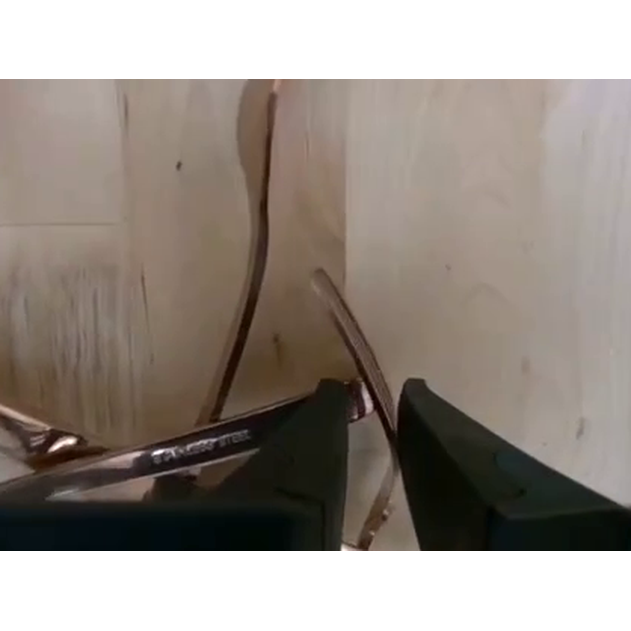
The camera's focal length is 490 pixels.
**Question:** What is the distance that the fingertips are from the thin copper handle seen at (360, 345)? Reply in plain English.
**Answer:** The separation between the fingertips and the thin copper handle seen at (360, 345) measures 1.4cm.

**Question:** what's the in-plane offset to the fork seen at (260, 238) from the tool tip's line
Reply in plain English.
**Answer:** The lateral and vertical move bringing the gripper in line with the fork seen at (260, 238) is 2.4cm to the left and 3.4cm up.

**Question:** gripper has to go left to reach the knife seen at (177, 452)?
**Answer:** yes

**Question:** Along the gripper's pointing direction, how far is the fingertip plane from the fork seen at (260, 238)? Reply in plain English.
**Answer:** The approach depth from the fingertips to the fork seen at (260, 238) is about 1.3cm.

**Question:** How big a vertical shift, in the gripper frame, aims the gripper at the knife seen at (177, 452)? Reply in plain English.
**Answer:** Relative to where the jaws point in the wrist view, the knife seen at (177, 452) is 1.0cm down.

